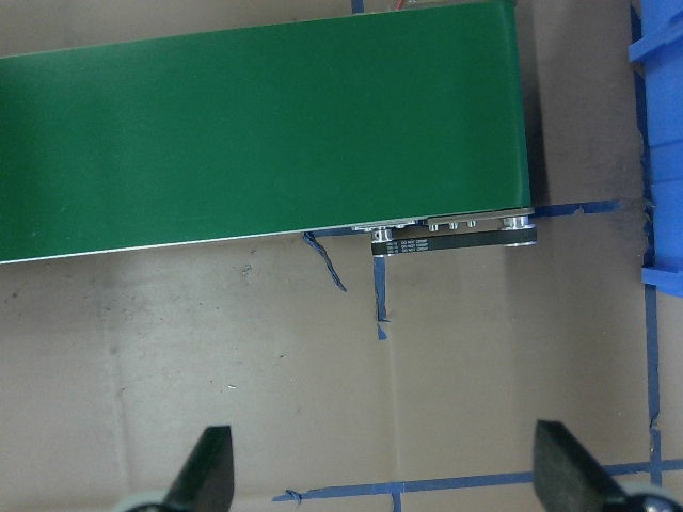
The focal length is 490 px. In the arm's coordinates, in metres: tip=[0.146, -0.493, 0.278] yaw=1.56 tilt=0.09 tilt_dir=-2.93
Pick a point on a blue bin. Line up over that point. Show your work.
Blue bin: at (657, 50)
Spot straight below the gripper: (365, 320)
Gap right in the image ≈ 0.231 m
Gap up in the image ≈ 0.215 m
Image right, in the arm's axes = (cos(yaw), sin(yaw)) = (cos(1.56), sin(1.56)) = (0.011, 1.000)
Image up, in the arm's axes = (-sin(yaw), cos(yaw)) = (-1.000, 0.011)
Move = gap right × image right + gap up × image up = 0.231 × (0.011, 1.000) + 0.215 × (-1.000, 0.011) = (-0.212, 0.233) m
Goal = tip + move = (0.146, -0.493) + (-0.212, 0.233) = (-0.066, -0.260) m
Distance to move = √((-0.212)² + 0.233²) = 0.315 m
Lined up before the move (within 0.02 m)? 0.315 ≥ 0.02, so no
